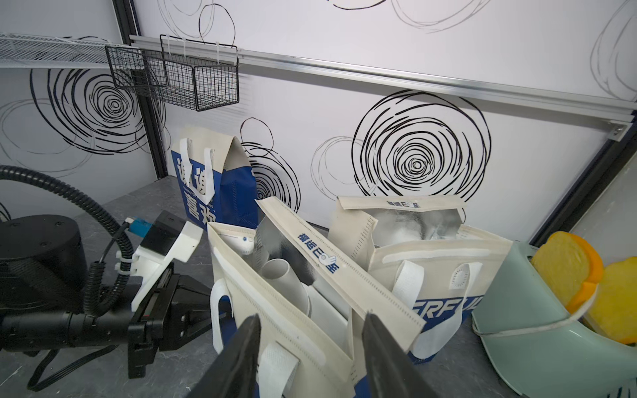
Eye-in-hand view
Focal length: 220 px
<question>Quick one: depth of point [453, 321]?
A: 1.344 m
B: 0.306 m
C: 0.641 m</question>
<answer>B</answer>
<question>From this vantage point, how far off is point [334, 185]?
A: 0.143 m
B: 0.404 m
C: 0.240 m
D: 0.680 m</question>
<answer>D</answer>
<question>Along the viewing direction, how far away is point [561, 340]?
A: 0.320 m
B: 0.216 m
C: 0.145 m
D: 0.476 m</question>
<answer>A</answer>
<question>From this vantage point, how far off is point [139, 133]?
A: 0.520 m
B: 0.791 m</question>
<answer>B</answer>
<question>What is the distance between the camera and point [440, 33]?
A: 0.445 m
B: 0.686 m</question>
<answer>A</answer>
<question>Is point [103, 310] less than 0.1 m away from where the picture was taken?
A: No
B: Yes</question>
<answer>A</answer>
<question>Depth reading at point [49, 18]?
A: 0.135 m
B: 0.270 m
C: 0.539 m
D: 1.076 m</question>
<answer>C</answer>
